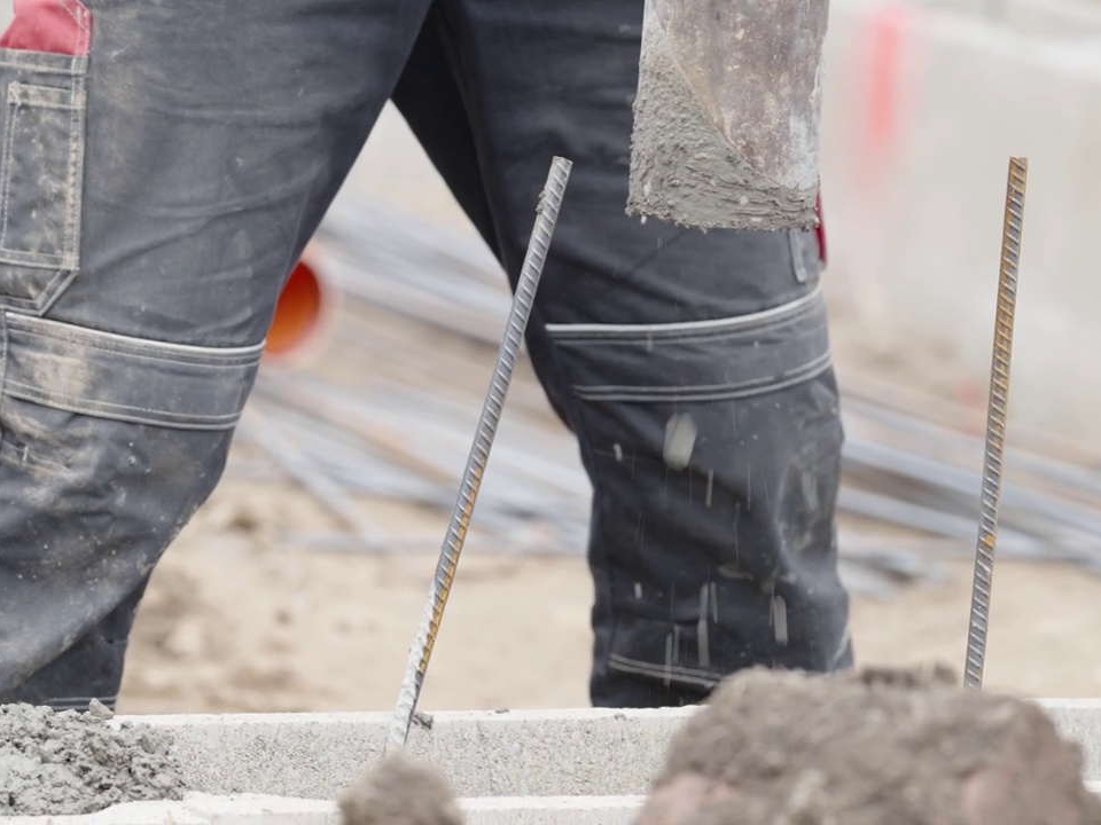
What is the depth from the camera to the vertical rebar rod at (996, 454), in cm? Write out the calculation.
Edges: (1020, 156), (973, 689)
Actual size across the view ≈ 37.7 cm
Size in pixels = √((1020 - 973)² + (689 - 156)²) = 535 px
Focal length ≈ 9940 px
Depth = focal length · actual size / size in pixels = 9940 · 37.7 / 535 = 700.4 cm
